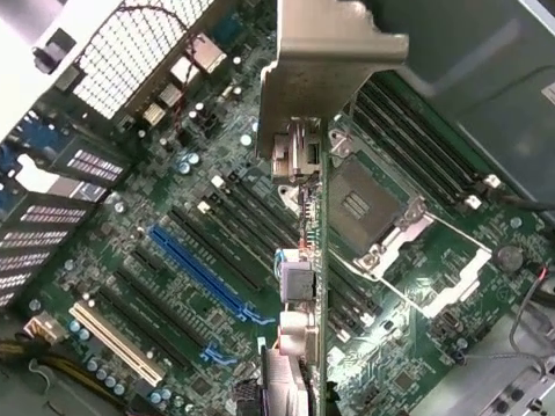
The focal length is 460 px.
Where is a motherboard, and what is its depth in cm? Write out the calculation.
Position in the image: (161, 291)
Endpoints: (158, 410), (431, 111)
Apparent size = sqrt((431 - 158)^2 + (410 - 111)^2) = 405 px
Physical size: about 30.5 cm
Distance = focal length * physical size / apparent size = 460 * 30.5 / 405 = 34.6 cm
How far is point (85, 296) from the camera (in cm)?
33.5
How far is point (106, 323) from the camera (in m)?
0.343
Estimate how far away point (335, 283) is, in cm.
34.6
